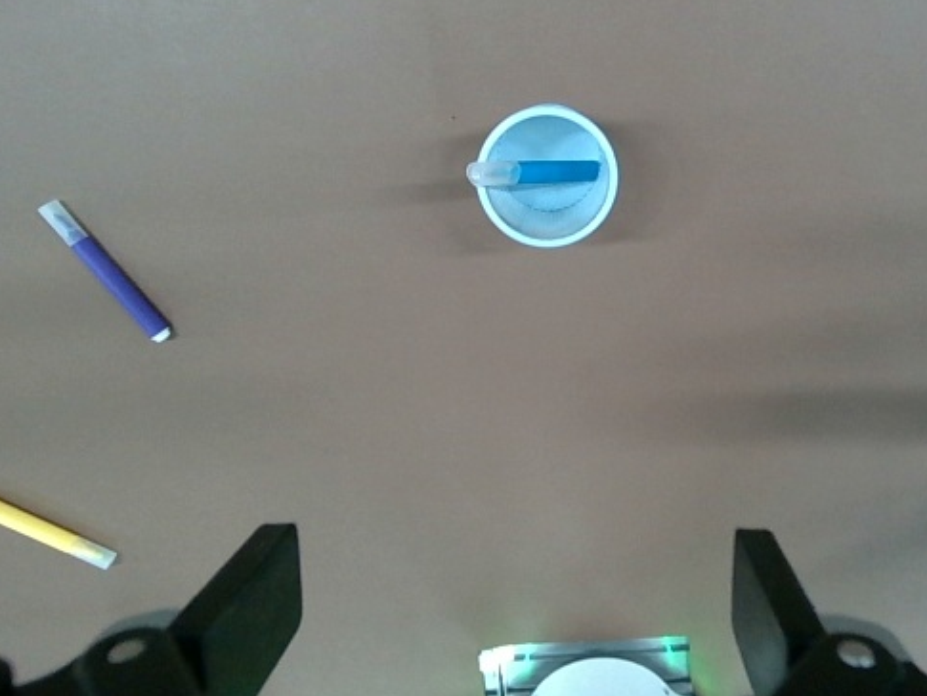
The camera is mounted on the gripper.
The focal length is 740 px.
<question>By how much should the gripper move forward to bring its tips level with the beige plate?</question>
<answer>I can't tell, because I don't see any beige plate.</answer>
<question>At which pixel can you see a blue marker, and how far away, in cm?</question>
<answer><551, 174>, 51.5 cm</answer>
<question>Where in the image do you see the blue cup, and how far from the camera (in cm)?</question>
<answer><551, 218>, 53.5 cm</answer>
